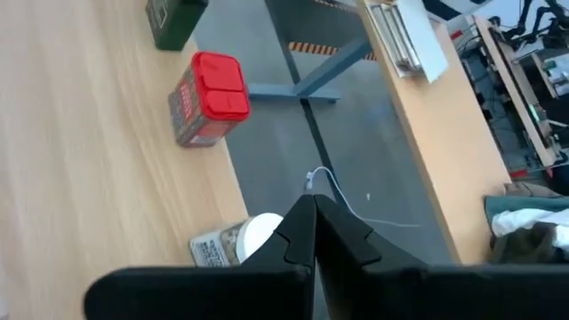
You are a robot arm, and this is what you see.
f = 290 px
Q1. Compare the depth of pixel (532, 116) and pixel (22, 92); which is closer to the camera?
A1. Pixel (22, 92)

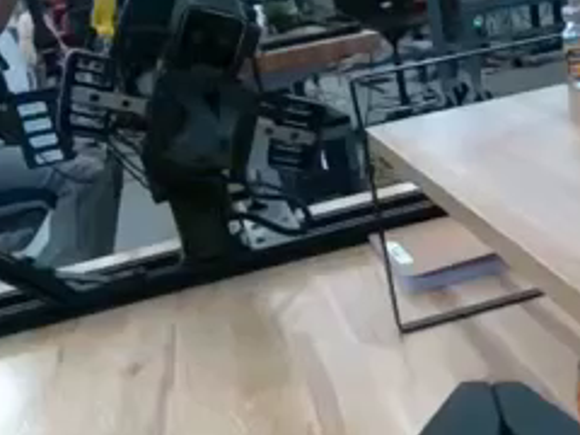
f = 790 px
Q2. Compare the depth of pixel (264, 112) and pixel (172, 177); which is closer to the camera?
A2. Pixel (264, 112)

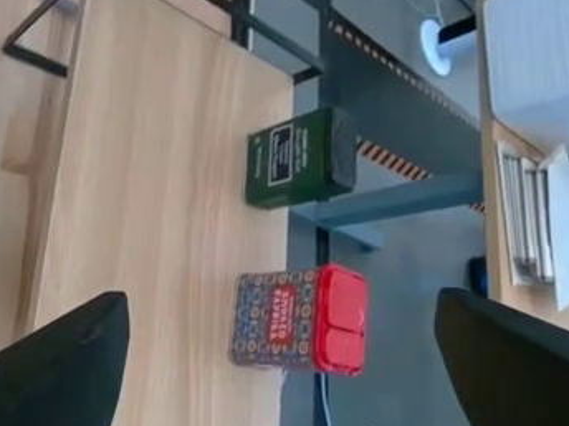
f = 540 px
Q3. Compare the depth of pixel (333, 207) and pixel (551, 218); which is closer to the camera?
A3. Pixel (551, 218)

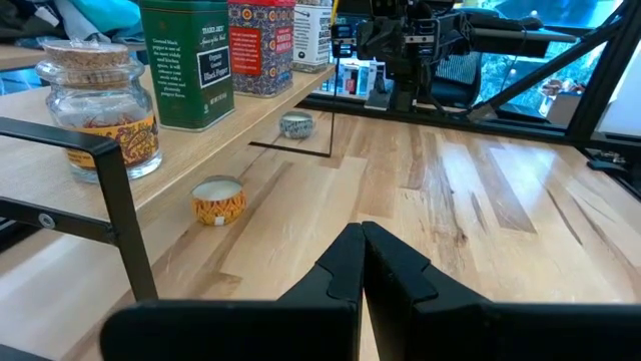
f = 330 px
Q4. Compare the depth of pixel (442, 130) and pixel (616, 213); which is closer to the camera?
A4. Pixel (616, 213)

